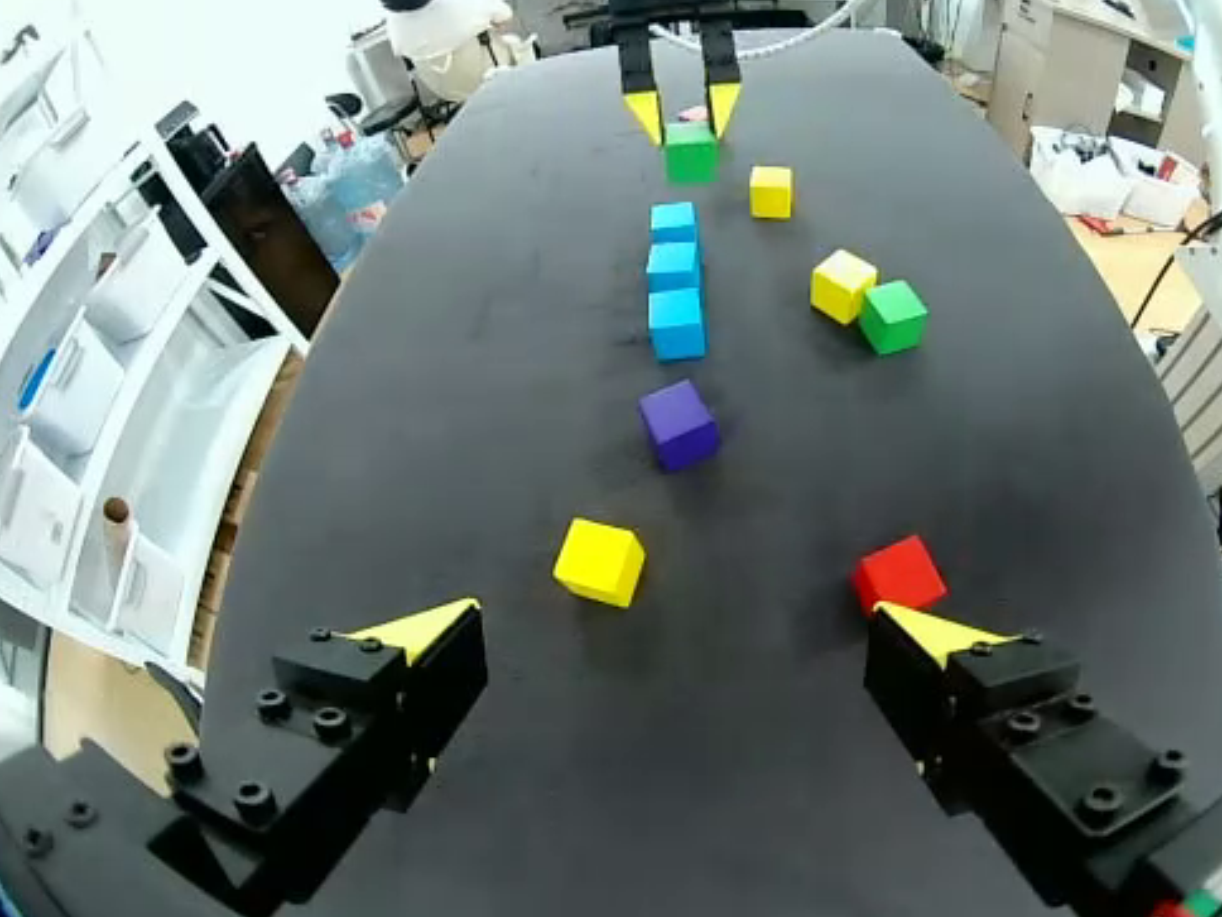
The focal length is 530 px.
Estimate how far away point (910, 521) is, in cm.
24.9
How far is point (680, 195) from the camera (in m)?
0.427
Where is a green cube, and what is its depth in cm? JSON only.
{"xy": [892, 317], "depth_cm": 28.5}
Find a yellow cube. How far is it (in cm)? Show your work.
Location: (602, 557)
Opposite edges: (589, 596), (612, 526)
Size in the image = √((612 - 589)² + (596 - 526)²) = 74 px
Actual size ≈ 3.3 cm
Distance from the camera = focal length · actual size / size in the image = 530 · 3.3 / 74 = 23.6 cm
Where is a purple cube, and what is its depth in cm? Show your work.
Location: (680, 423)
Opposite edges: (665, 387), (694, 460)
Size in the image = √((694 - 665)² + (460 - 387)²) = 79 px
Actual size ≈ 4.0 cm
Distance from the camera = focal length · actual size / size in the image = 530 · 4.0 / 79 = 26.8 cm
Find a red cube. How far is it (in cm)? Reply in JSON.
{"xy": [897, 574], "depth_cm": 20.8}
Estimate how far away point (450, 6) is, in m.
1.419
